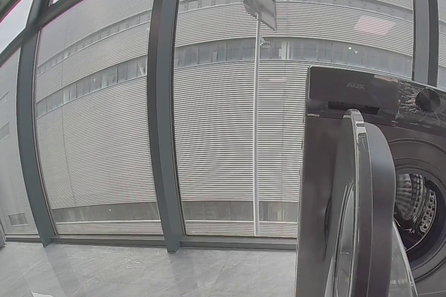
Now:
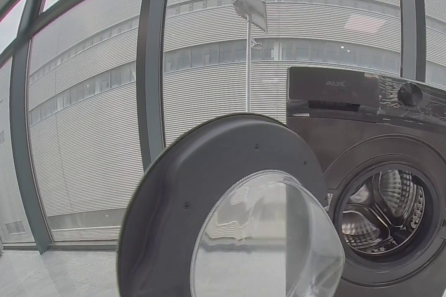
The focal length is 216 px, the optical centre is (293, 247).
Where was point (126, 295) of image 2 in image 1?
moved
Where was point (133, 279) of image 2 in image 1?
moved
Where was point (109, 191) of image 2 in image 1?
[112, 186]
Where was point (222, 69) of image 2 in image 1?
[234, 66]
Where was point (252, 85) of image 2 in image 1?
[260, 83]
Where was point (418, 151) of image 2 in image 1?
[434, 157]
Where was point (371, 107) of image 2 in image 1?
[390, 111]
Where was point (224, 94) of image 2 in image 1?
[235, 92]
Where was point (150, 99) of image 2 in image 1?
[161, 94]
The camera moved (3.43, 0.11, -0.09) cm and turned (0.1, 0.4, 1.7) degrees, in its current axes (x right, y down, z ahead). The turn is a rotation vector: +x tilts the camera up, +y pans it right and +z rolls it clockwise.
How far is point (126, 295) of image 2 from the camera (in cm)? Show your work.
Same point in image 1: it moved, so can't triangulate
Estimated depth ≈ 21.1 cm
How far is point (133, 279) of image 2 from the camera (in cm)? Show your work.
Same point in image 1: it moved, so can't triangulate
Estimated depth ≈ 21.1 cm
